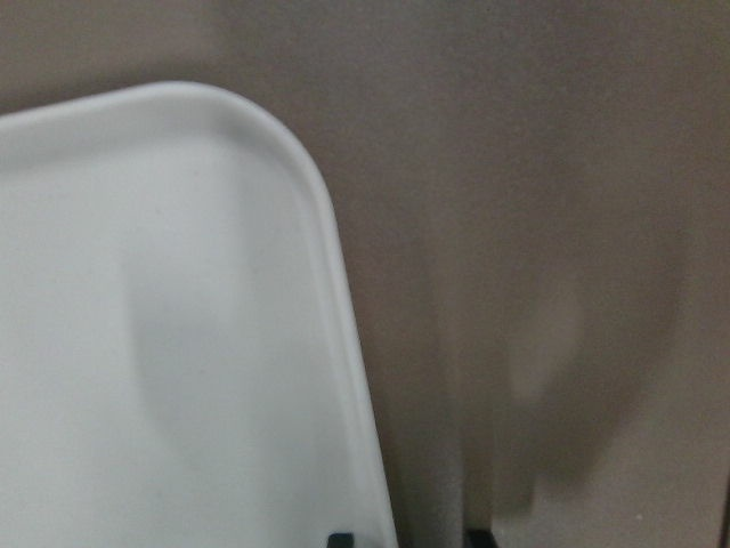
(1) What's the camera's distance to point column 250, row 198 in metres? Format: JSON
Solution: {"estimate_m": 0.129}
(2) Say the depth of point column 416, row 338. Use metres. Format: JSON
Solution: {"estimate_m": 0.139}
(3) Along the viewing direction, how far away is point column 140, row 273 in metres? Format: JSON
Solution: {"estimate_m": 0.135}
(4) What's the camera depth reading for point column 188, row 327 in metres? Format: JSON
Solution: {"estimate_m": 0.137}
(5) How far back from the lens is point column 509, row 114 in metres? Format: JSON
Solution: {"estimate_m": 0.125}
